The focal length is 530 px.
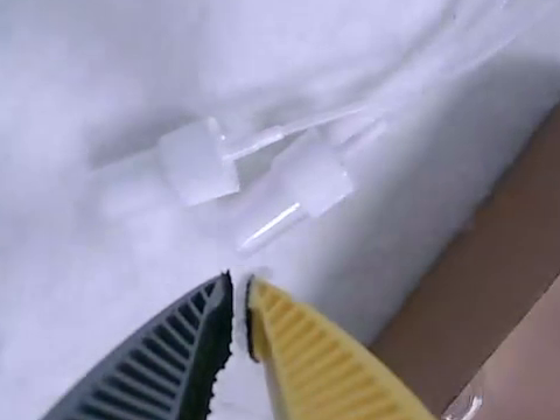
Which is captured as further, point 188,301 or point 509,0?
point 509,0

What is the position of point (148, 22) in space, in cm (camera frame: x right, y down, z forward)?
(-3.9, -5.5, 15.5)

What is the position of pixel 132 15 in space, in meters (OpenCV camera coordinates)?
(-0.043, -0.057, 0.154)

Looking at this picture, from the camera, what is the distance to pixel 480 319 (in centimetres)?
16.0

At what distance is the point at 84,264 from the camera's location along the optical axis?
0.174 metres

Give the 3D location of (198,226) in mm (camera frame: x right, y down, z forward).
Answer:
(-27, 6, 174)

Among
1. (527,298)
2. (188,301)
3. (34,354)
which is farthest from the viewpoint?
(34,354)

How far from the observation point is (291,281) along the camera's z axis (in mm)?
184

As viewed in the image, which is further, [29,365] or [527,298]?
[29,365]

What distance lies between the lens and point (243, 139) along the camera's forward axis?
0.168 metres

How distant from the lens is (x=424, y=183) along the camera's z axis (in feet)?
0.584

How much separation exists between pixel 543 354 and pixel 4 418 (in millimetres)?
200

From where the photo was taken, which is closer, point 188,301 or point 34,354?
point 188,301

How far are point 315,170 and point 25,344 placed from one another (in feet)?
0.379

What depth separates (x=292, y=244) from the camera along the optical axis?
0.590ft

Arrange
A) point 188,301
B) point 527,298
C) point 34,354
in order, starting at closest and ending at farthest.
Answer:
point 188,301 < point 527,298 < point 34,354

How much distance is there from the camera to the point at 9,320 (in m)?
0.177

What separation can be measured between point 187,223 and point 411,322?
3.40 inches

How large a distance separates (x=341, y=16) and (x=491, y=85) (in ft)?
0.177

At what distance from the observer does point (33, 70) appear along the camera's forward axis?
0.155 m

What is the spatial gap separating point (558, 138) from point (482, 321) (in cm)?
6.5

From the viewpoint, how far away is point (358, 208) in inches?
7.01

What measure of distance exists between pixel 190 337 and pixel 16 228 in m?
0.092
